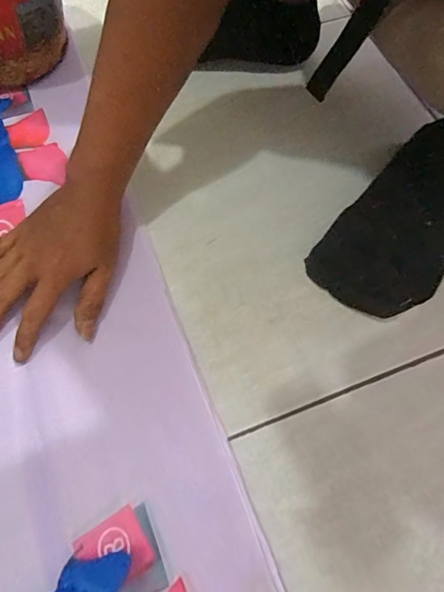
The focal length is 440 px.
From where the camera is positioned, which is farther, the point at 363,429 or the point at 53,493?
the point at 363,429

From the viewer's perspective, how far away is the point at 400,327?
46.6 centimetres

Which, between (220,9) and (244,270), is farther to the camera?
(244,270)

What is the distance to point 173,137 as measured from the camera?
464mm

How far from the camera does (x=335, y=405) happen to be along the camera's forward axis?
0.442 meters

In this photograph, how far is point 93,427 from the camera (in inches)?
15.17

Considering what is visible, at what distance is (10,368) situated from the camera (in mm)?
378

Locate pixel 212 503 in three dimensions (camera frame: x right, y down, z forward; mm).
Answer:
(-14, 149, 395)

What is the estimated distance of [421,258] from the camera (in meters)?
0.469

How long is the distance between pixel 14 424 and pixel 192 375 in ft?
0.498

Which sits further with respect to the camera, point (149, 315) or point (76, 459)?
point (149, 315)

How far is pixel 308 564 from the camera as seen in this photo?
0.404 meters

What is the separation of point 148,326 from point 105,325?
0.129 feet

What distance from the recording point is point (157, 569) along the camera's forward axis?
375 mm

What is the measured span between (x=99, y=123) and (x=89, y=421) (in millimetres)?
244

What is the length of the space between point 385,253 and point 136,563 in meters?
0.336

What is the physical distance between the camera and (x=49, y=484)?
1.198ft

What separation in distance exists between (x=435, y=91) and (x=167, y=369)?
332 millimetres

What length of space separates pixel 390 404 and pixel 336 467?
0.244 feet

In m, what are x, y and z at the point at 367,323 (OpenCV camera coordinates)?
(0.128, 0.015, 0.462)

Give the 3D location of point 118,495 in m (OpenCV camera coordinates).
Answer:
(-0.084, 0.145, 0.379)
